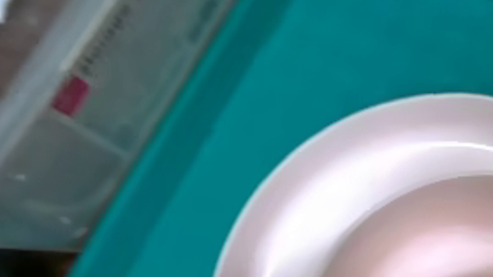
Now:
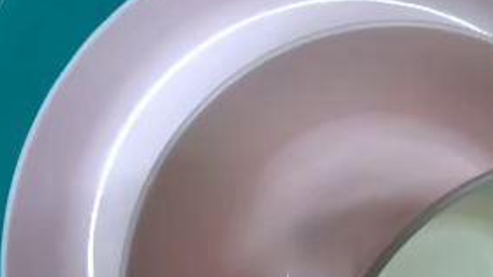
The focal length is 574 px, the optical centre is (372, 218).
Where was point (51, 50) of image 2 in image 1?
[245, 173]
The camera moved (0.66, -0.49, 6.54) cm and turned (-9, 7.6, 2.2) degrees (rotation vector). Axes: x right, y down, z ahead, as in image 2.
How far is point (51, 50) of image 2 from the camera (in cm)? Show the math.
Same point in image 1: (245, 173)
Lens distortion: small
Corrected for the turn = (245, 173) rotated by (9, -7.6, -2.2) degrees = (154, 83)
Shift in x = 154 − 51 = 103 px
Pixels from centre = 154 − 372 = -218 px
Depth = (focal length × move right − pixels from centre × move ahead) ÷ shift = (574 × 0.66 − (-218) × 6.54) ÷ 103 = (378.84 − (-1425.72)) ÷ 103 = 1804.56 ÷ 103 = 17.5 cm
